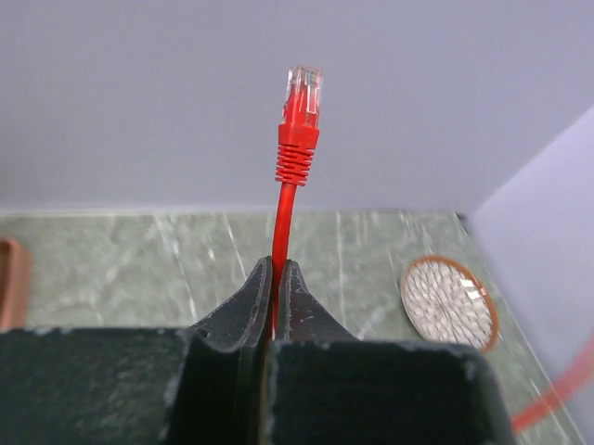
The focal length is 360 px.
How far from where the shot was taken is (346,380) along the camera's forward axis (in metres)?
0.031

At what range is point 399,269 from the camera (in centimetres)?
73.5

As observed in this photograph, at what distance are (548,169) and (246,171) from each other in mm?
600

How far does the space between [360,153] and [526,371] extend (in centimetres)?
52.2

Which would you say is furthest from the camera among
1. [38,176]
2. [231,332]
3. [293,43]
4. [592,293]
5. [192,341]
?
[592,293]

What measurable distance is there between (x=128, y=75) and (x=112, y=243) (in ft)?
0.927

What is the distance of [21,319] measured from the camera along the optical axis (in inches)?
18.98

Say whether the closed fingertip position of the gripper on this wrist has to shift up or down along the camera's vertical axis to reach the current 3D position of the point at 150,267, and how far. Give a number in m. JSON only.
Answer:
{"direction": "down", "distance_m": 0.051}

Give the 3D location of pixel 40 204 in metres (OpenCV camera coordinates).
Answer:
(-0.408, -0.033, 0.575)

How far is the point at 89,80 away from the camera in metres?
0.419

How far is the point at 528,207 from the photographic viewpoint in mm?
761

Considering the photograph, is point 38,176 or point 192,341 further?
point 38,176

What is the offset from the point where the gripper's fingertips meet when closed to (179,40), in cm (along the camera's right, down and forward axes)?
(-12.4, -22.4, 25.4)

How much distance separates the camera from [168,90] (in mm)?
454

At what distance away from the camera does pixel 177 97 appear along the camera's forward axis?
466 mm

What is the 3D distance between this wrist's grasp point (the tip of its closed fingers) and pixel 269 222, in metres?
0.560

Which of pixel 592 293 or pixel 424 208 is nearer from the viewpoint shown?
pixel 592 293

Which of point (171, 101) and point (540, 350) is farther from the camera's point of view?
point (540, 350)

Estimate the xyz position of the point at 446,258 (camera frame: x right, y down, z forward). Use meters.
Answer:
(0.310, 0.068, 0.742)

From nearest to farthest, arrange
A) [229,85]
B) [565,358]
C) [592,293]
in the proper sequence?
[229,85], [592,293], [565,358]

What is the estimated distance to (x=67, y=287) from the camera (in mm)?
529

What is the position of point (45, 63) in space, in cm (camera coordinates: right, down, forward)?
(-27.4, -17.7, 39.4)

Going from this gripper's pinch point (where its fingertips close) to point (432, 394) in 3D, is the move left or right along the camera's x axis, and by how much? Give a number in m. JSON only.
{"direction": "right", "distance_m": 0.017}

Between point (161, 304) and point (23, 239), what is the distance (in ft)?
0.767

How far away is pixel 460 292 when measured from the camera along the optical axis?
2.384ft

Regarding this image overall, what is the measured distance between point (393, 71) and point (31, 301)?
0.599 m

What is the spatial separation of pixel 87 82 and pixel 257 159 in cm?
25.9
